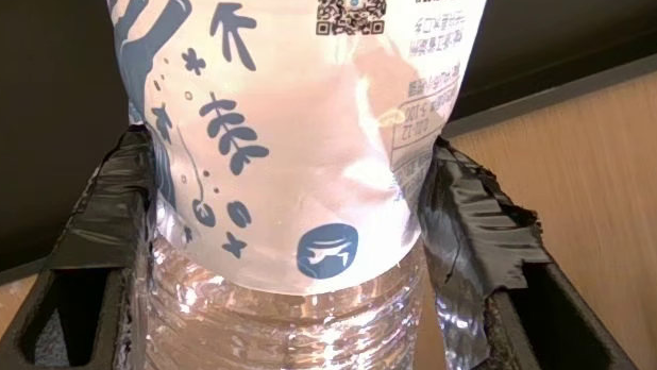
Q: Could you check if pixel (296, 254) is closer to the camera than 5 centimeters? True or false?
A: false
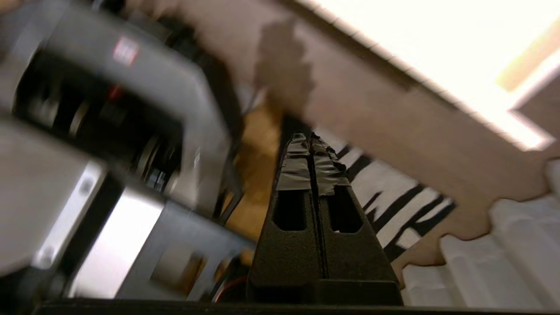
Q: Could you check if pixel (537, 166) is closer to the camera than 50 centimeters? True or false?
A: false
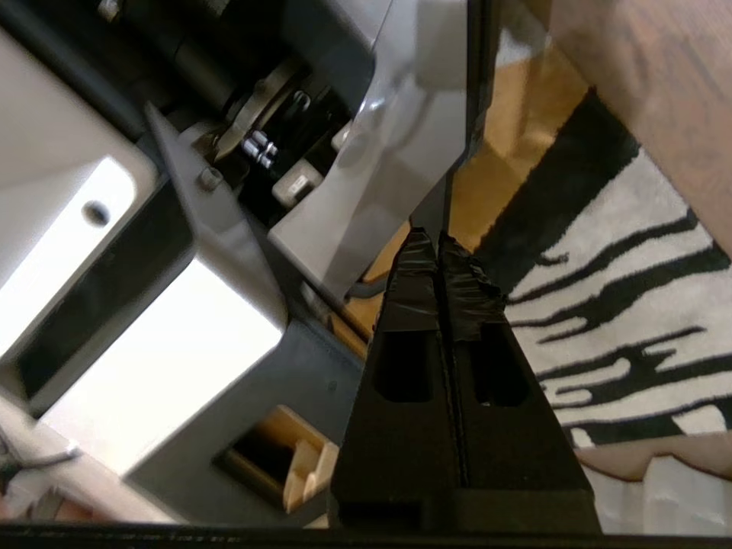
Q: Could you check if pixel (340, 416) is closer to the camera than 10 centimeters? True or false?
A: false
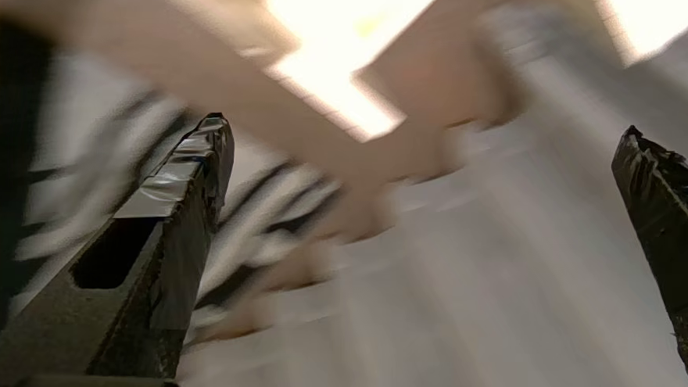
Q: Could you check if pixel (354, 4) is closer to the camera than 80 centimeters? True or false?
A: true
